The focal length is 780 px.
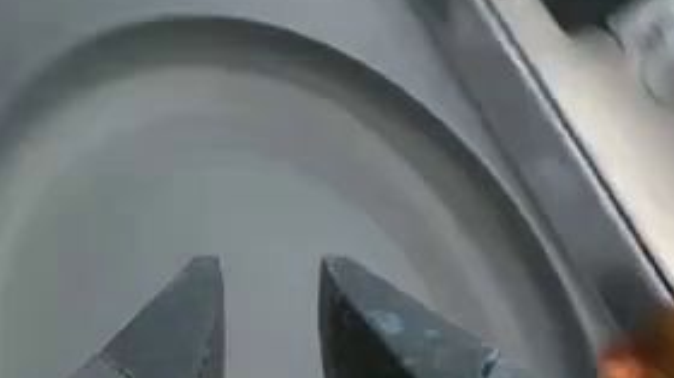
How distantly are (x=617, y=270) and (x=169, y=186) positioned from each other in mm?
237

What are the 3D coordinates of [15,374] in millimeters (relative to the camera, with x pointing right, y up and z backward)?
(-92, -53, -213)

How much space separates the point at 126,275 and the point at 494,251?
17.2 cm

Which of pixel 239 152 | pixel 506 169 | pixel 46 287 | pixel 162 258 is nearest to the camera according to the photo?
pixel 46 287

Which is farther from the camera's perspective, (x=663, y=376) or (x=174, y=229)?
(x=663, y=376)

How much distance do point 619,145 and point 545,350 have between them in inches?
86.02

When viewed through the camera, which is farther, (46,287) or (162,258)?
(162,258)

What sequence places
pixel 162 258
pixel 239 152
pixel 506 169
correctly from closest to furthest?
pixel 162 258 → pixel 239 152 → pixel 506 169

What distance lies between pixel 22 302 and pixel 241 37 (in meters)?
0.14

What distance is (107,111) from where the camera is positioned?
280 mm

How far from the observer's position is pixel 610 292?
40.8 centimetres

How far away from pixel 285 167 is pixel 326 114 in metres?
0.04

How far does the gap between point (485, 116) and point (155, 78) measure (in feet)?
0.65

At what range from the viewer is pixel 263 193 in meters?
0.31

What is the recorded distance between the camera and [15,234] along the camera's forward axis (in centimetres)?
23.4

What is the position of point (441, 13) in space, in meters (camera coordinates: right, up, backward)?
(0.056, 0.098, -0.445)

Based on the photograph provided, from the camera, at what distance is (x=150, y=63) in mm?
296

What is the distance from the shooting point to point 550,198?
0.42m

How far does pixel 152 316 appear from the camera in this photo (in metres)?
0.08

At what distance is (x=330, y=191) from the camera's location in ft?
1.09

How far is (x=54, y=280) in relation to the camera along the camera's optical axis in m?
0.23

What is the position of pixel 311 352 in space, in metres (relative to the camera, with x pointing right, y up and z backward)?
(-0.010, -0.058, -0.283)
